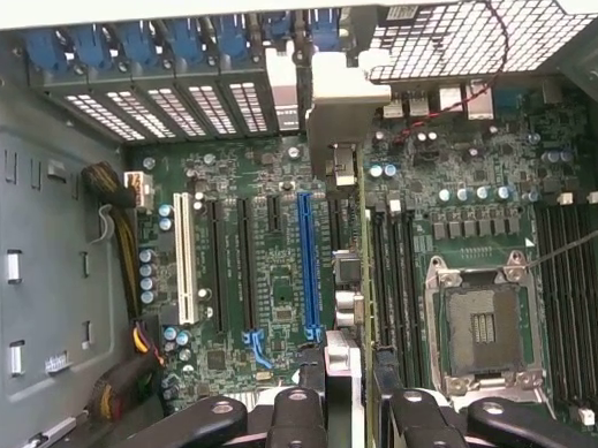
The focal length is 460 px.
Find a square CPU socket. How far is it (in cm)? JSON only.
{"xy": [483, 313], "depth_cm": 30.6}
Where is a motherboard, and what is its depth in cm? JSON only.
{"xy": [249, 247], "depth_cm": 30.4}
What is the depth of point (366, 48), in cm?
23.6
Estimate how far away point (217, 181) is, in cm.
31.1
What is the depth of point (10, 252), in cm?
18.7
